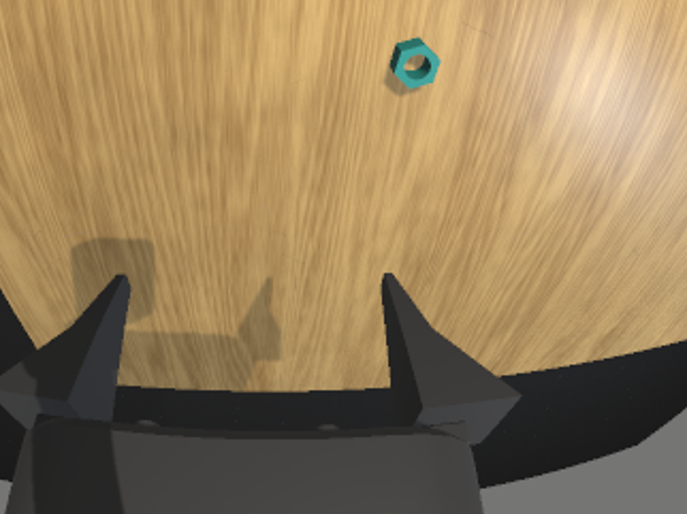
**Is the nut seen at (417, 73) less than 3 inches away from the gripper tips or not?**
No.

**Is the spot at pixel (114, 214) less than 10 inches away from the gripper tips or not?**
Yes.

